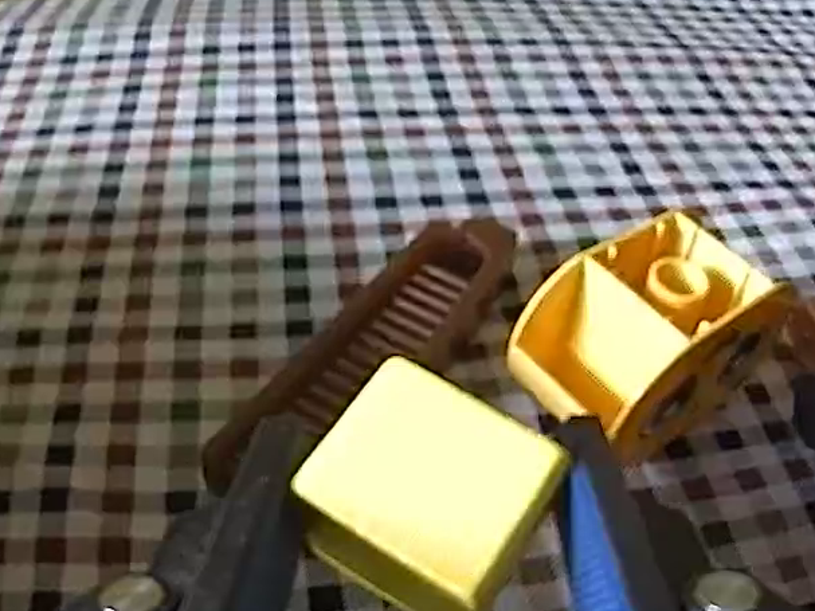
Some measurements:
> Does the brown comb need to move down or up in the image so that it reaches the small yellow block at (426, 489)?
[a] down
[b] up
a
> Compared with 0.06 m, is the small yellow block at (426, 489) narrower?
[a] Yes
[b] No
a
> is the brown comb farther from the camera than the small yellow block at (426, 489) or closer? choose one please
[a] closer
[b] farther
b
